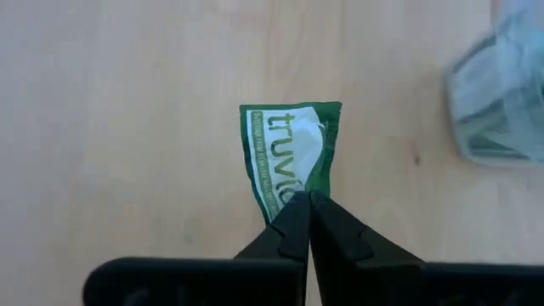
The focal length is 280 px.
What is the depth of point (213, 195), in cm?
14.3
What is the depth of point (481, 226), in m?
0.154
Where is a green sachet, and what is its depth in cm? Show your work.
Pixel: (290, 131)
Edges: (245, 164), (331, 160)
Size in the image = sqrt((331 - 245)^2 + (164 - 160)^2) = 86 px
Physical size ≈ 3.3 cm
Distance = focal length * physical size / size in the image = 280 * 3.3 / 86 = 10.7 cm
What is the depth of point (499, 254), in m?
0.153
